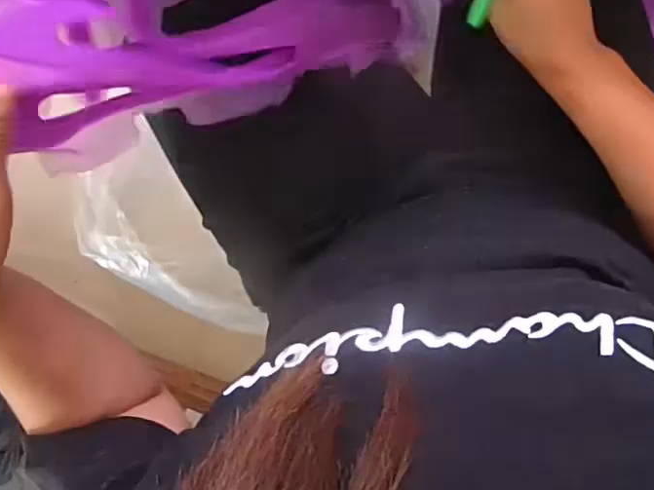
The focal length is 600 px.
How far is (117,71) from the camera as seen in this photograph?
0.889 feet

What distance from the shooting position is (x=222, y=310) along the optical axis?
745 millimetres

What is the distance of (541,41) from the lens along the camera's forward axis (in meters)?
0.330

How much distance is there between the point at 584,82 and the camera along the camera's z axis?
1.082 ft

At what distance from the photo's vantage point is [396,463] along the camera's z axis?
0.696ft

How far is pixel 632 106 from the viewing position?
329 millimetres

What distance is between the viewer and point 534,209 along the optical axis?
38.4cm

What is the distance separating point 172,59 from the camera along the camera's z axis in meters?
0.292
